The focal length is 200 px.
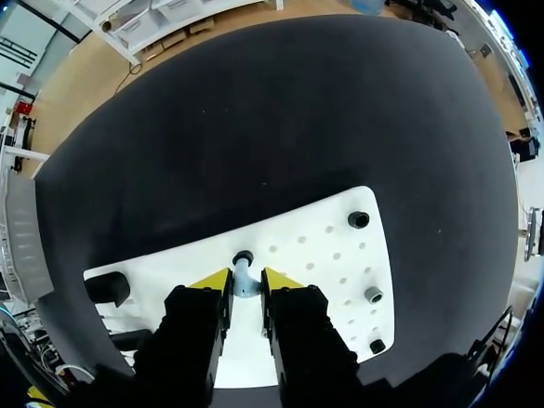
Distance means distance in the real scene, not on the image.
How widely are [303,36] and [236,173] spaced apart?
0.149 metres

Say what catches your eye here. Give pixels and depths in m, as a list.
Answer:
- small pale blue earbud (244, 273): 0.098 m

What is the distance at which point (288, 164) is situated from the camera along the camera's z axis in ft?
0.447

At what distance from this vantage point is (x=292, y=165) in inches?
5.36

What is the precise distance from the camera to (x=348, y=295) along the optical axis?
12.6 cm

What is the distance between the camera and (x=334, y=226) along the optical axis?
12.7 cm

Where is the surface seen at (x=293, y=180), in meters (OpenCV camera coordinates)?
(0.015, -0.016, 0.136)

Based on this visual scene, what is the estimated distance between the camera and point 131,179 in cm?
14.3

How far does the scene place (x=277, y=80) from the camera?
137 mm

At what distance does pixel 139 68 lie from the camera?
93.2cm

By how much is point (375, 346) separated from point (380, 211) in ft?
0.386

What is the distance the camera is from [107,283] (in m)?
0.109

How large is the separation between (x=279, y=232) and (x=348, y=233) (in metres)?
0.047

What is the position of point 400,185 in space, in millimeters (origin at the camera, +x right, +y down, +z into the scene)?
(102, -14, 132)

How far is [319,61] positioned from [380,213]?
0.135 m
